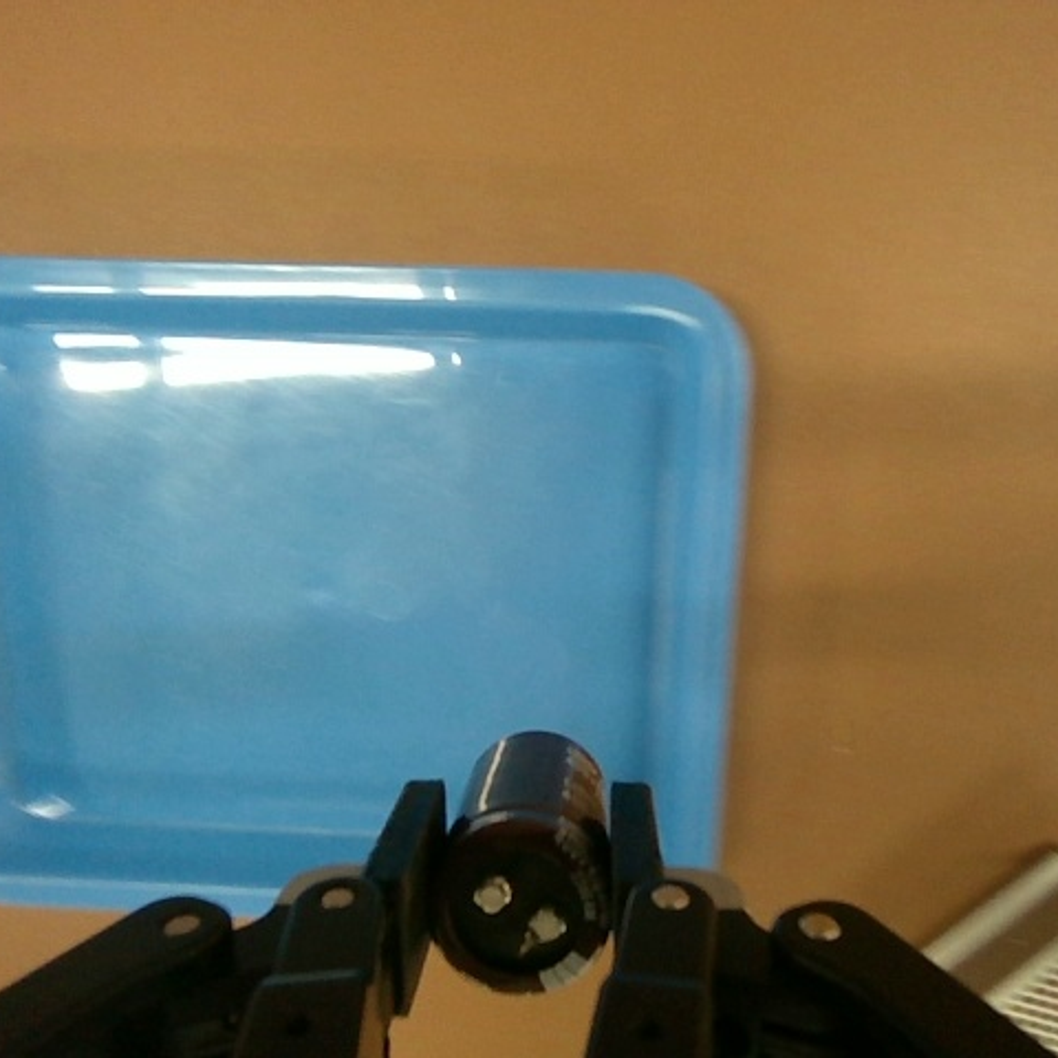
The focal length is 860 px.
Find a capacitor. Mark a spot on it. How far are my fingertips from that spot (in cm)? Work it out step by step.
Where the fingertips would meet: at (524, 861), depth ≈ 16.4 cm
Capacitor: at (527, 847), depth ≈ 12.8 cm
Ahead = object depth - fingertip depth = 12.8 - 16.4 = -3.6 cm
Right of the fingertips ≈ 0.3 cm
Down from the fingertips ≈ -1.6 cm
Distance = √(ahead² + right² + down²) = √((-3.6)² + 0.3² + (-1.6)²) = 4.0 cm
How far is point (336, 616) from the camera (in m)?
0.361
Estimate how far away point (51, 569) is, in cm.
35.8
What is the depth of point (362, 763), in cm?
37.3
